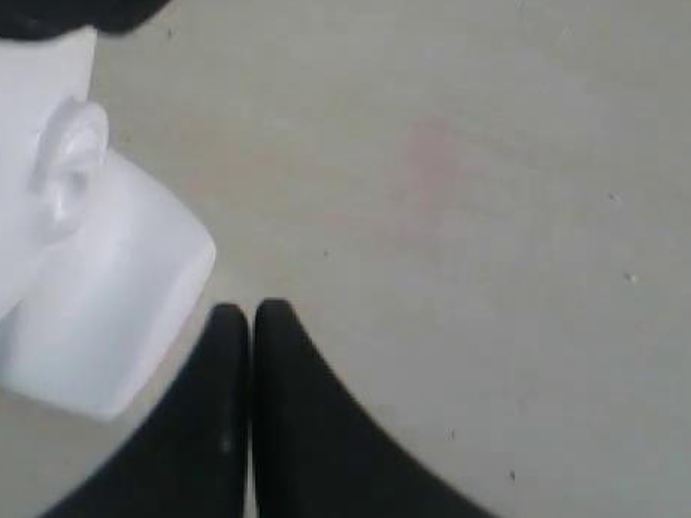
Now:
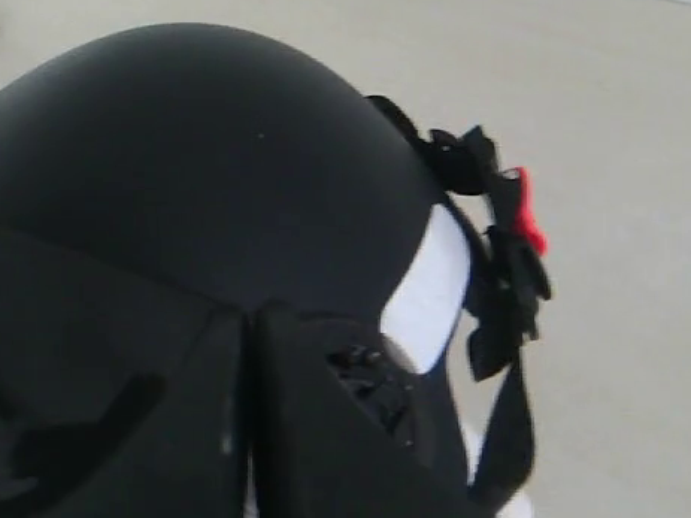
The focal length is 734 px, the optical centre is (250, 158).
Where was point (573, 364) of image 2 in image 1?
[268, 134]
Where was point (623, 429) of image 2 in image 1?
[309, 178]
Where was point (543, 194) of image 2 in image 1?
[239, 0]
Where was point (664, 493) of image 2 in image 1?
[343, 221]
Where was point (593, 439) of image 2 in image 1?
[285, 190]
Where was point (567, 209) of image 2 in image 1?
[259, 11]
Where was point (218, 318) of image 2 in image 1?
on the gripper
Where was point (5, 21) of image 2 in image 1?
out of view
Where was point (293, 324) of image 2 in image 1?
on the gripper
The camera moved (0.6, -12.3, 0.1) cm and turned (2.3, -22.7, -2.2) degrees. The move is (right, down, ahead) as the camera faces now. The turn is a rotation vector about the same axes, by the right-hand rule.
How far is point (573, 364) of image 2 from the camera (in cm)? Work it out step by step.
Match in image 1: (268, 134)
Lens distortion: small
Corrected for the turn = (268, 134) rotated by (-2.3, 22.7, 2.2) degrees = (579, 170)
Shift in y = 170 − 364 = -194 px
Pixels from centre = 170 − 158 = 12 px
Depth = (focal length × move down − pixels from centre × move ahead) ÷ shift = (734 × (-12.3) − 12 × 0.1) ÷ (-194) = (-9028.2 − 1.2) ÷ (-194) = -9029.4 ÷ (-194) = 46.5 cm
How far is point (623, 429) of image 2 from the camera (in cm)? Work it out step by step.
Match in image 1: (309, 178)
Lens distortion: small
Corrected for the turn = (309, 178) rotated by (-2.3, 22.7, 2.2) degrees = (628, 221)
Shift in y = 221 − 429 = -208 px
Pixels from centre = 221 − 158 = 63 px
Depth = (focal length × move down − pixels from centre × move ahead) ÷ shift = (734 × (-12.3) − 63 × 0.1) ÷ (-208) = (-9028.2 − 6.3) ÷ (-208) = -9034.5 ÷ (-208) = 43.4 cm
